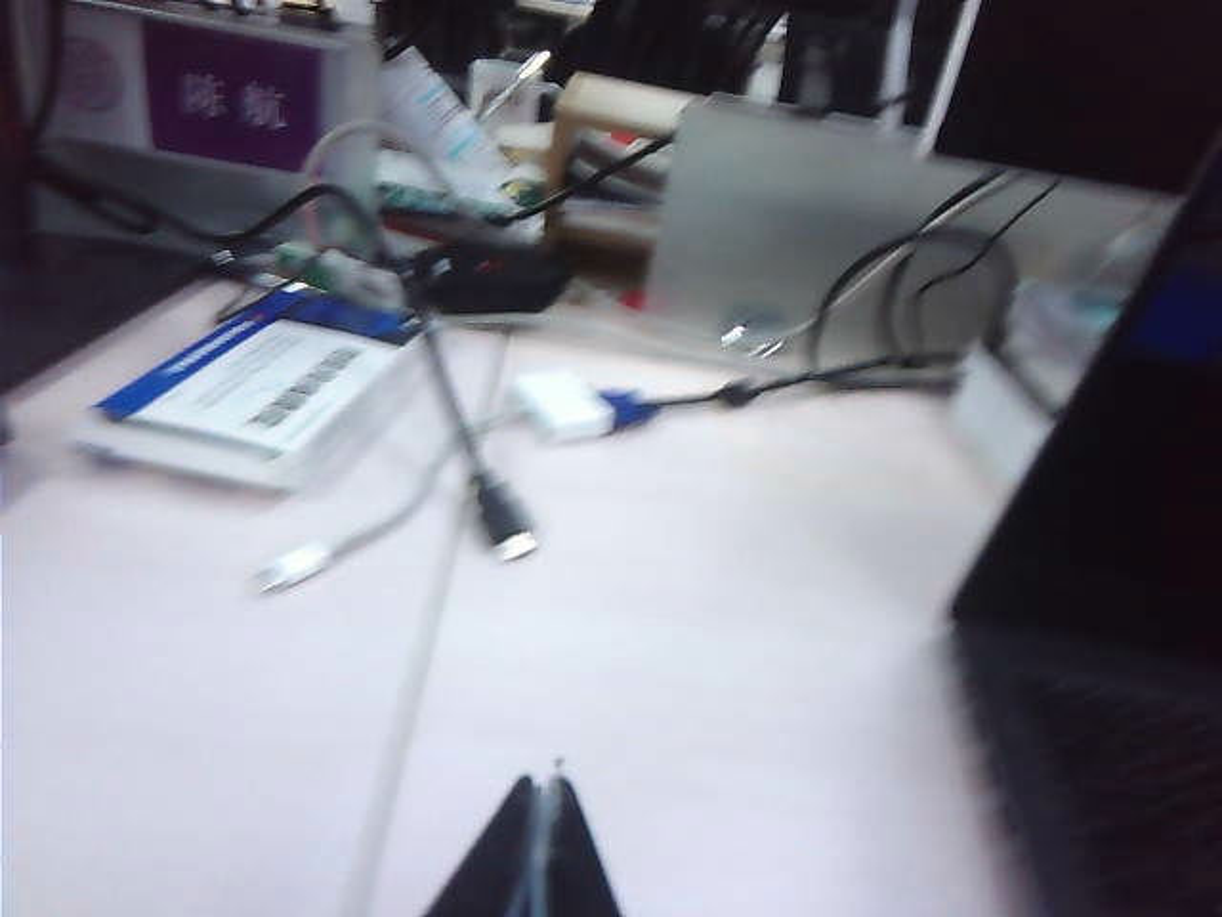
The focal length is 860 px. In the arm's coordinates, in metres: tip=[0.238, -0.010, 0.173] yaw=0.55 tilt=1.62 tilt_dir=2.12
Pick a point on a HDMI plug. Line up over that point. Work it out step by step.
HDMI plug: pixel (506, 526)
Where the gripper would land: below the image
Gap right in the image: about -0.029 m
Gap up in the image: about 0.271 m
Image right, in the arm's axes = (cos(yaw), sin(yaw)) = (cos(0.55), sin(0.55)) = (0.853, 0.523)
Image up, in the arm's axes = (-sin(yaw), cos(yaw)) = (-0.523, 0.853)
Move = gap right * image right + gap up * image up = -0.029 * (0.853, 0.523) + 0.271 * (-0.523, 0.853) = (-0.166, 0.216) m
Target = tip + move = (0.238, -0.010) + (-0.166, 0.216) = (0.072, 0.206) m
Distance to move = sqrt((-0.166)^2 + 0.216^2) = 0.272 m
Lined up already (within 0.02 m)? 0.272 >= 0.02, so no
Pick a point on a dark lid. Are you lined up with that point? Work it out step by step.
Dark lid: pixel (1125, 440)
Where the gripper would land: below the image
Gap right in the image: about 0.208 m
Gap up in the image: about 0.238 m
Image right, in the arm's axes = (cos(yaw), sin(yaw)) = (cos(0.55), sin(0.55)) = (0.853, 0.523)
Image up, in the arm's axes = (-sin(yaw), cos(yaw)) = (-0.523, 0.853)
Move = gap right * image right + gap up * image up = 0.208 * (0.853, 0.523) + 0.238 * (-0.523, 0.853) = (0.053, 0.312) m
Target = tip + move = (0.238, -0.010) + (0.053, 0.312) = (0.291, 0.302) m
Distance to move = sqrt(0.053^2 + 0.312^2) = 0.316 m
Lined up (within 0.02 m)? 0.316 >= 0.02, so no
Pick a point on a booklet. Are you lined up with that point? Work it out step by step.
Booklet: pixel (258, 383)
Where the gripper would land: below the image
Gap right in the image: about -0.166 m
Gap up in the image: about 0.343 m
Image right, in the arm's axes = (cos(yaw), sin(yaw)) = (cos(0.55), sin(0.55)) = (0.853, 0.523)
Image up, in the arm's axes = (-sin(yaw), cos(yaw)) = (-0.523, 0.853)
Move = gap right * image right + gap up * image up = -0.166 * (0.853, 0.523) + 0.343 * (-0.523, 0.853) = (-0.321, 0.206) m
Target = tip + move = (0.238, -0.010) + (-0.321, 0.206) = (-0.083, 0.196) m
Distance to move = sqrt((-0.321)^2 + 0.206^2) = 0.381 m
Lined up (within 0.02 m)? 0.381 >= 0.02, so no
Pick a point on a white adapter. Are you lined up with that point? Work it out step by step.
White adapter: pixel (564, 405)
Where the gripper would land: below the image
Gap right in the image: about -0.013 m
Gap up in the image: about 0.390 m
Image right, in the arm's axes = (cos(yaw), sin(yaw)) = (cos(0.55), sin(0.55)) = (0.853, 0.523)
Image up, in the arm's axes = (-sin(yaw), cos(yaw)) = (-0.523, 0.853)
Move = gap right * image right + gap up * image up = -0.013 * (0.853, 0.523) + 0.390 * (-0.523, 0.853) = (-0.215, 0.326) m
Target = tip + move = (0.238, -0.010) + (-0.215, 0.326) = (0.023, 0.316) m
Distance to move = sqrt((-0.215)^2 + 0.326^2) = 0.391 m
Lined up (within 0.02 m)? 0.391 >= 0.02, so no
